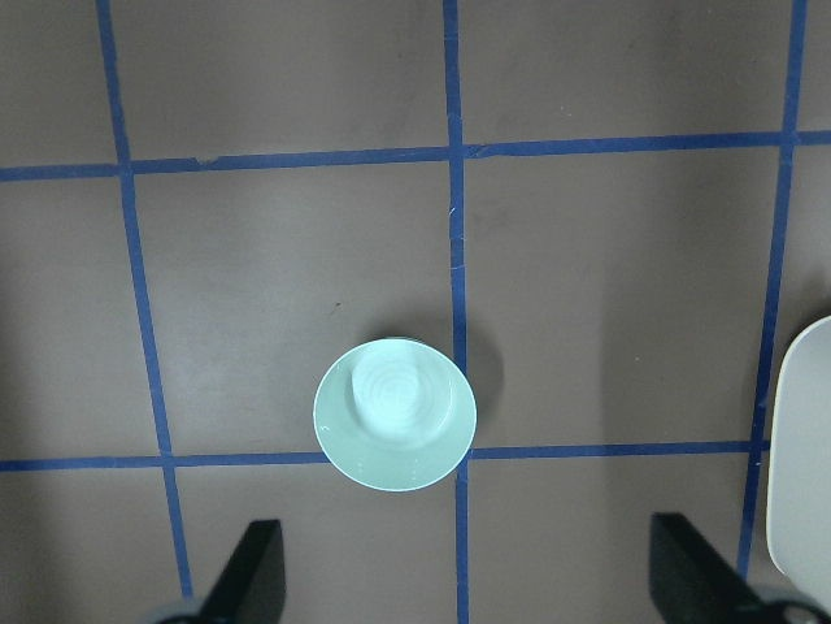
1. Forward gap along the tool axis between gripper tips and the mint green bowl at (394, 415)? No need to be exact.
0.32 m more.
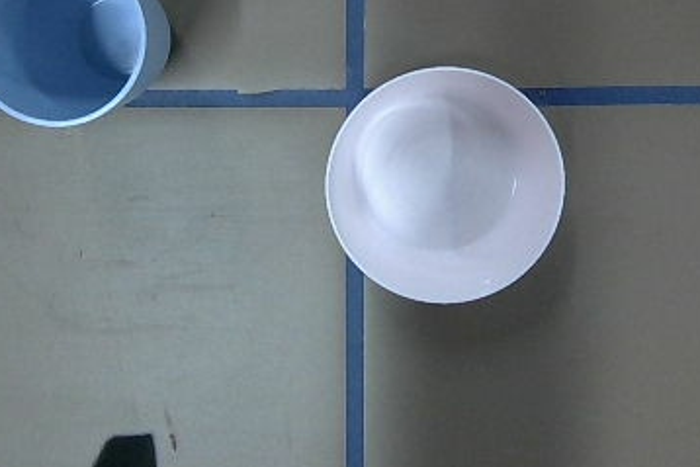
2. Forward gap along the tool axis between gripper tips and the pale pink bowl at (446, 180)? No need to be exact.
0.33 m more.
